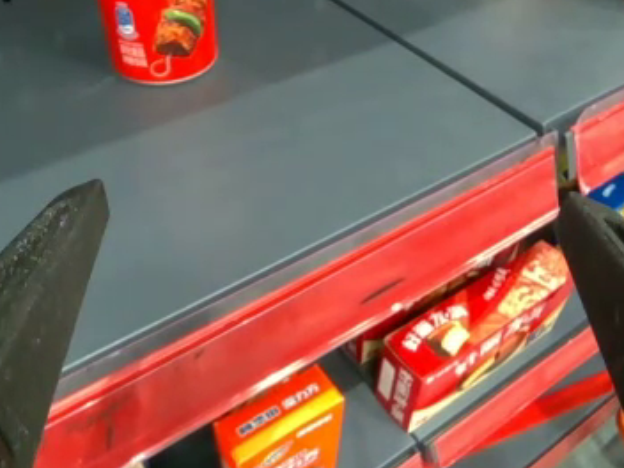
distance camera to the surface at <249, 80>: 36 centimetres
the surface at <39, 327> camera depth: 9 centimetres
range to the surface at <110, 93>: 35 centimetres
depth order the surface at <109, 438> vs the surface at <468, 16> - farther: the surface at <468, 16>
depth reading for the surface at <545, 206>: 33 centimetres
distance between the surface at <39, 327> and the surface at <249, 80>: 29 centimetres
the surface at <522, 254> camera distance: 68 centimetres
